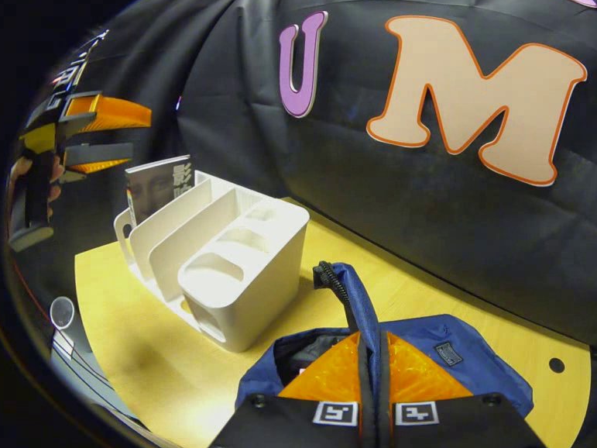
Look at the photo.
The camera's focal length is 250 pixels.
From the camera, how far is the spot at pixel 246,120 (cm)? Number only.

76.1

Camera-to-spot at pixel 370,388 range (cm)? Number only.

7.6

Is the spot at pixel 476,185 more than 10 centimetres from where the picture was taken? Yes or no?

Yes.

From where this photo was taken, how far away is the spot at pixel 300,64 (cm)? Number only.

48.8

What's the range from the camera to the spot at pixel 219,373 (cm)? Number only.

31.5

